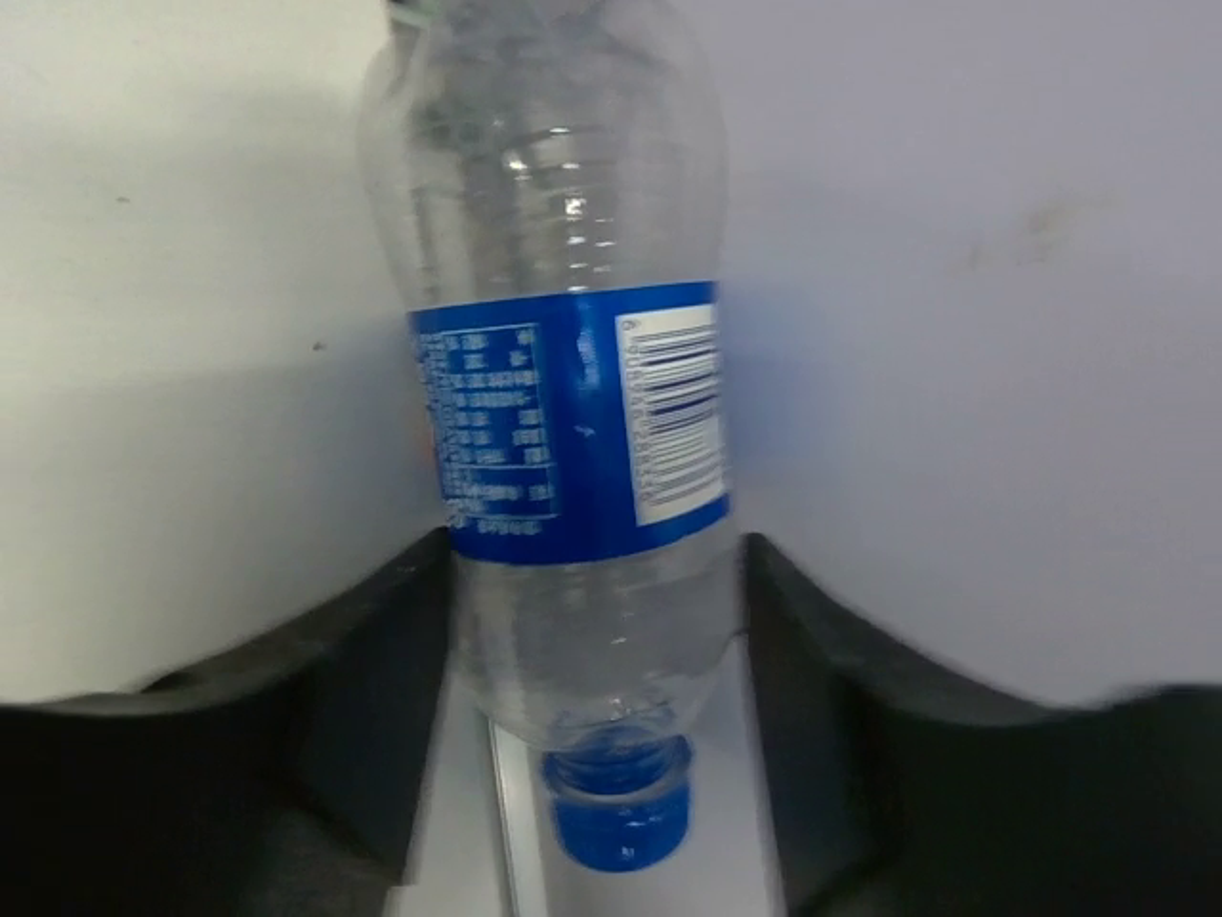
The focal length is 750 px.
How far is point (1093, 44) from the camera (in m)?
0.10
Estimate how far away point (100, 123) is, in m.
0.11
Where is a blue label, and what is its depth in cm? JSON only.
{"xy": [575, 402], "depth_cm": 11.2}
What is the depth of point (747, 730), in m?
0.16
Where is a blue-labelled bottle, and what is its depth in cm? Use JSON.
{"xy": [545, 144], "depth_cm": 11.2}
